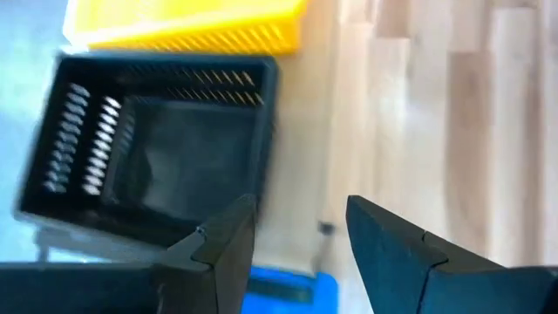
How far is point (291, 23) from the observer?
0.172 m

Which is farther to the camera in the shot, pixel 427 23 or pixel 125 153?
pixel 427 23

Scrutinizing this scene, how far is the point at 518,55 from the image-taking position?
0.307 meters

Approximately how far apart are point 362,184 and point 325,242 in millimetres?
79

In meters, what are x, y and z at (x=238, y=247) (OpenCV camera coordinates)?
(-0.011, 0.023, 0.073)

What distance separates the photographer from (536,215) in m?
0.279

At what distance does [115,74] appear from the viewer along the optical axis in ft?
0.656

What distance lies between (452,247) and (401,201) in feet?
0.870

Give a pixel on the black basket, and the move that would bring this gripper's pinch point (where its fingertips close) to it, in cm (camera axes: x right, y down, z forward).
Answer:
(153, 148), offset (-11.7, -2.8, 12.5)

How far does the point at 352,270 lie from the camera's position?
0.314 metres

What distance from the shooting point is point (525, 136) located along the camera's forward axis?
0.293 meters

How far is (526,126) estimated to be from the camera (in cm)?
29.4

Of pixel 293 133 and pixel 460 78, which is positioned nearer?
pixel 293 133

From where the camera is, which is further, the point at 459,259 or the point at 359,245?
the point at 359,245

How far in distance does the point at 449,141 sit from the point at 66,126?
14.10 inches

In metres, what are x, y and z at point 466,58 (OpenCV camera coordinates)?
(0.212, -0.115, 0.320)

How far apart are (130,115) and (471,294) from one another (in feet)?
0.834

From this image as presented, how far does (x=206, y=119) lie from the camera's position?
0.228 meters
